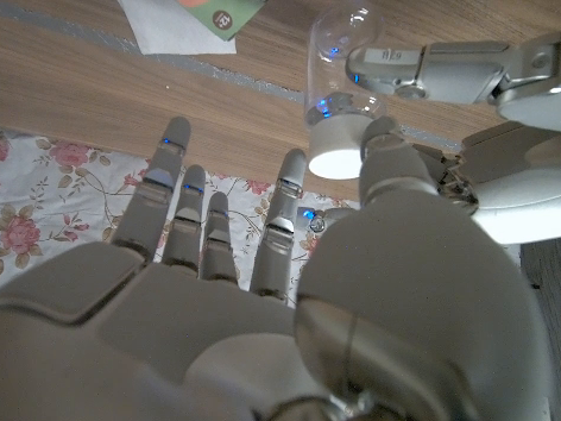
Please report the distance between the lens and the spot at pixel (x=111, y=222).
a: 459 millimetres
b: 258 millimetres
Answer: a
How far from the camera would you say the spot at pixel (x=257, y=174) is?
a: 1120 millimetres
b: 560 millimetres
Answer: b
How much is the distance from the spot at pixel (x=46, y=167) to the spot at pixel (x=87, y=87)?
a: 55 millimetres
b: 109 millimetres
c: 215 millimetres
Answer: c
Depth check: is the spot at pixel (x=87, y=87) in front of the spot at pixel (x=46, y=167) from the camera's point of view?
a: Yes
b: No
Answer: a
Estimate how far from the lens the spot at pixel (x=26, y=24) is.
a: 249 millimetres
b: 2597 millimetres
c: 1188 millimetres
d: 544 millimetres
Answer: a
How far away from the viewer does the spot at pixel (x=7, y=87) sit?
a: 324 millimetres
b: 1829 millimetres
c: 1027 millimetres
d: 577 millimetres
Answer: a
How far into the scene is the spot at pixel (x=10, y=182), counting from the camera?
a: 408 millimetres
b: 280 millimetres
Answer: a
